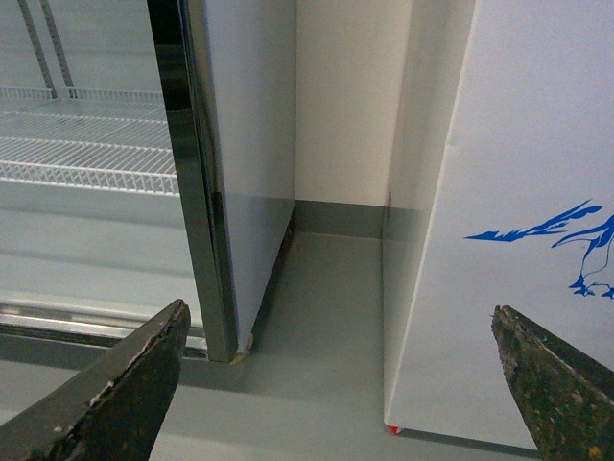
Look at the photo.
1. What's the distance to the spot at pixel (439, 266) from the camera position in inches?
15.4 in
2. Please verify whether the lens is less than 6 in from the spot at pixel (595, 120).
no
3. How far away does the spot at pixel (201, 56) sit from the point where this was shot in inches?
12.9 in
